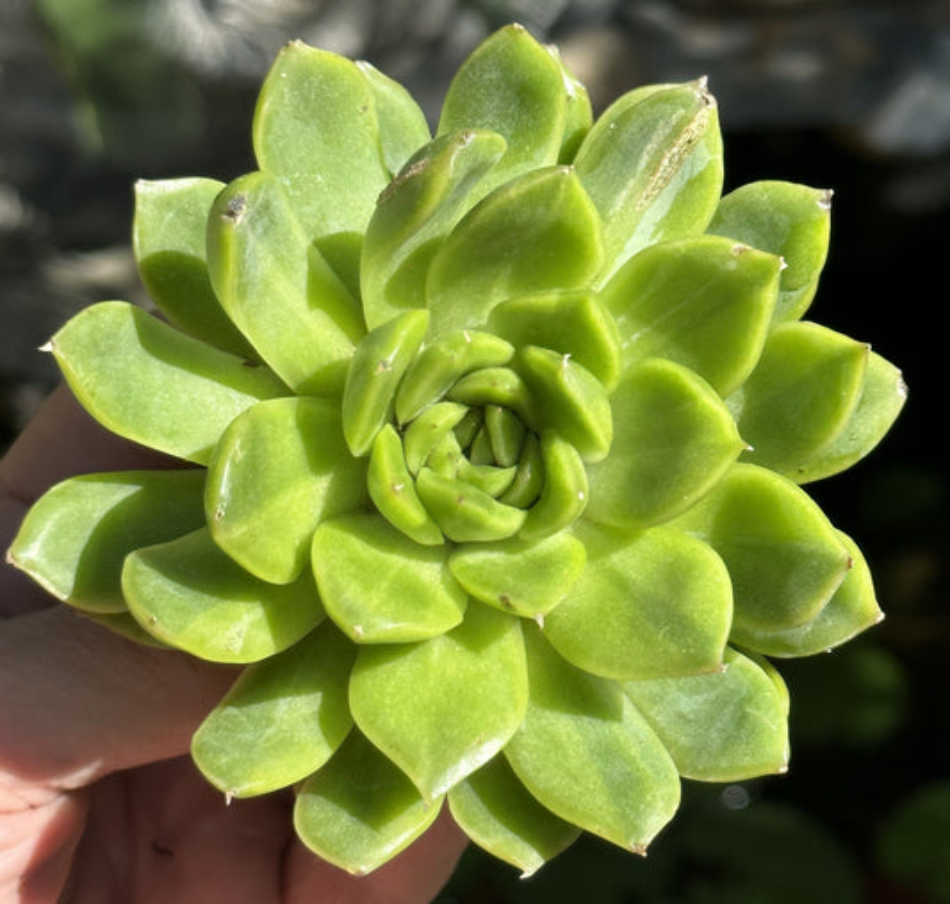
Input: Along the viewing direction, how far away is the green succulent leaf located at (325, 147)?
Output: approx. 0.198 metres
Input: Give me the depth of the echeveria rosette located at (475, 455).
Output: approx. 0.196 metres
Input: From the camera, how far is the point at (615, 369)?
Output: approx. 0.189 metres
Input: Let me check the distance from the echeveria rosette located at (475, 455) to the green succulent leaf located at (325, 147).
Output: approx. 0.039 metres
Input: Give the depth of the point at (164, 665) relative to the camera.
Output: approx. 0.214 metres
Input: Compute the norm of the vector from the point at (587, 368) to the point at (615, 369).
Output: approx. 0.003 metres
